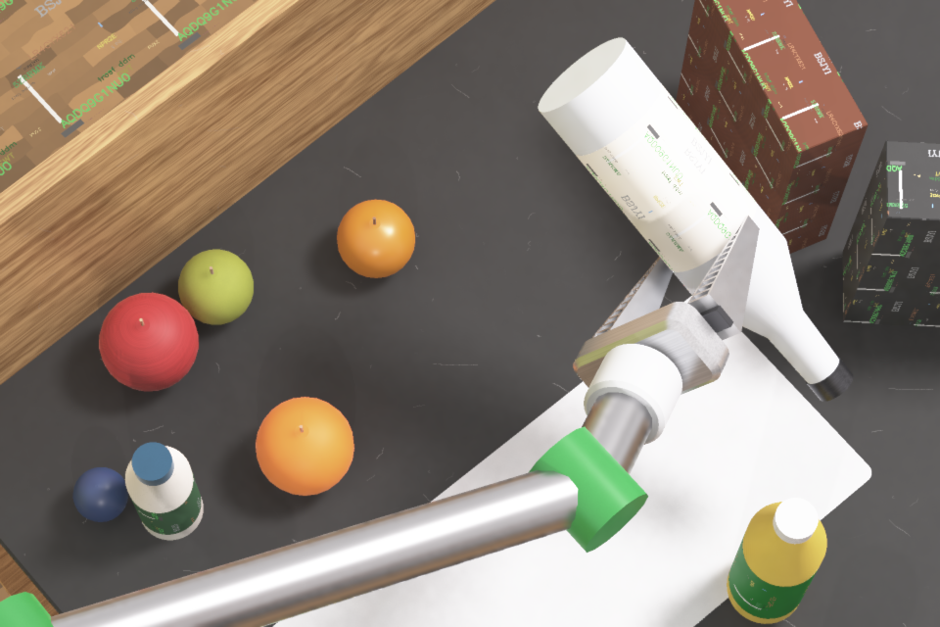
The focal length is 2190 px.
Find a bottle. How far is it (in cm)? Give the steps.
Location: (776, 560)
Edge pixels: (742, 542), (812, 577)
Apparent size = √((812 − 742)² + (577 − 542)²) = 78 px
Actual size ≈ 5.7 cm
Depth = focal length × actual size / apparent size = 2190 × 5.7 / 78 = 160.0 cm
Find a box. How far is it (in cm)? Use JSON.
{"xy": [773, 110], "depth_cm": 163.9}
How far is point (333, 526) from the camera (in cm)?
172.5
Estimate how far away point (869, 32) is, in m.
1.898
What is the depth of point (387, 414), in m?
1.762
